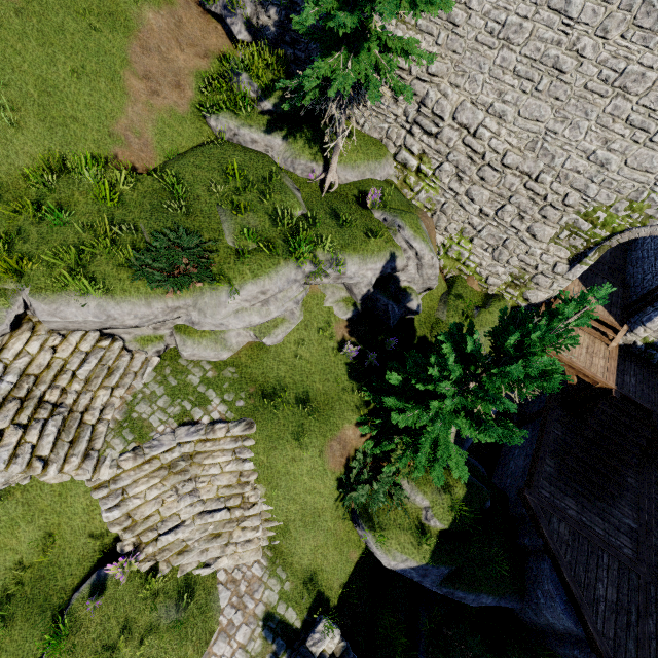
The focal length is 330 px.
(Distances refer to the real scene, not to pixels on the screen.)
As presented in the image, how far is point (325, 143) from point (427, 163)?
3.92m

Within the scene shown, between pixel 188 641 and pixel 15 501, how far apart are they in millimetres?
5496

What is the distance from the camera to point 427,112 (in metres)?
11.6

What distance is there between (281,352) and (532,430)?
1174 centimetres

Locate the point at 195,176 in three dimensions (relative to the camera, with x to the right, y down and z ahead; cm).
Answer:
(-443, -508, 1094)

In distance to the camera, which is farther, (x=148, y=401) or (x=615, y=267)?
(x=615, y=267)

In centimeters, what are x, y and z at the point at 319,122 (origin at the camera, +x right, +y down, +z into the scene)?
(-37, -778, 1242)

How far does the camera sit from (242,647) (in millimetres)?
8547

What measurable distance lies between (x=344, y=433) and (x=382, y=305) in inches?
178

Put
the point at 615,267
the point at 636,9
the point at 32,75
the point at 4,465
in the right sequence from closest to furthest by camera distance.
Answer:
the point at 4,465 < the point at 636,9 < the point at 32,75 < the point at 615,267

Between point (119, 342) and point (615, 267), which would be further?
point (615, 267)

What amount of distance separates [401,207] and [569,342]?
295 inches

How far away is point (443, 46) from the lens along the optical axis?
10.7 m

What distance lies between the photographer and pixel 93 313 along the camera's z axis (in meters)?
8.46

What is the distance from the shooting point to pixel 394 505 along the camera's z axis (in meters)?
10.3

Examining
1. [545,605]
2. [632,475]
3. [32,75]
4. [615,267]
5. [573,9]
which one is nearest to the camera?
[573,9]

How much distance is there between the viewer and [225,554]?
9367mm

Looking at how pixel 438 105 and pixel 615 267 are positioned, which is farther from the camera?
pixel 615 267

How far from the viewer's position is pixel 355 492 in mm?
9953

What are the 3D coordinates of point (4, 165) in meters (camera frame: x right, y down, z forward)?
(-8.93, -4.51, 9.05)

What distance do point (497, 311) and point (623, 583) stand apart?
9493 millimetres

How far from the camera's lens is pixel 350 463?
35.2 feet

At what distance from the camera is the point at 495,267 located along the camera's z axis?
13570mm
